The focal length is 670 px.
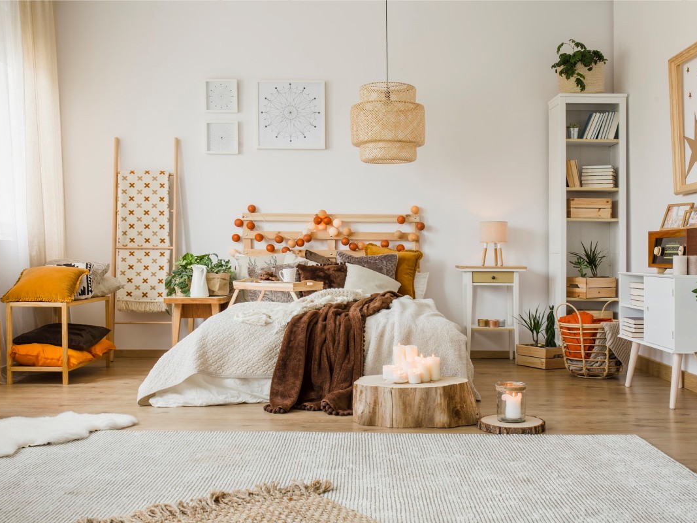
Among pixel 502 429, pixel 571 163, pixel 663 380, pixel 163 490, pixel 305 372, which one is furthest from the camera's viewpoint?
pixel 571 163

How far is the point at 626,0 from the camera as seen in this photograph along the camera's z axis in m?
5.51

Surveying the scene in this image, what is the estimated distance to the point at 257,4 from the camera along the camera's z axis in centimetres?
585

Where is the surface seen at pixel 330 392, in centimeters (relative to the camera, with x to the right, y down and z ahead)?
(-10, 73, 374)

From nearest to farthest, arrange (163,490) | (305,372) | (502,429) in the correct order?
1. (163,490)
2. (502,429)
3. (305,372)

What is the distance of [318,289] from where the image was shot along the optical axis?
195 inches

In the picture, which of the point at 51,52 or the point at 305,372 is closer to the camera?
the point at 305,372

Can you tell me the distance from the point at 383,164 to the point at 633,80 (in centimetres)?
210

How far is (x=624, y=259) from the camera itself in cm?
543

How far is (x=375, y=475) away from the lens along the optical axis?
2488mm

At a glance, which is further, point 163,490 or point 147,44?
point 147,44

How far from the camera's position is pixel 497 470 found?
254cm

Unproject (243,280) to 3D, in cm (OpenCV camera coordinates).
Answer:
(-82, 15, 526)

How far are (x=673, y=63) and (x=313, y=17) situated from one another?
2933mm

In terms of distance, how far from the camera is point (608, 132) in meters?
5.52

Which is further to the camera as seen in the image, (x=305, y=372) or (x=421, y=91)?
(x=421, y=91)

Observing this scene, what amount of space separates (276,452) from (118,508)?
0.78m

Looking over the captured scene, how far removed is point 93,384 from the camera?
4514mm

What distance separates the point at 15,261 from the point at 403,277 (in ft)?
9.64

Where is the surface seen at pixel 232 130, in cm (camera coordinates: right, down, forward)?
(-100, -114, 584)

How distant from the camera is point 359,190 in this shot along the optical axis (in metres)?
5.86

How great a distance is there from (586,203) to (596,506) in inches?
148

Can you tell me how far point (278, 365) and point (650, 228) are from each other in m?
3.03
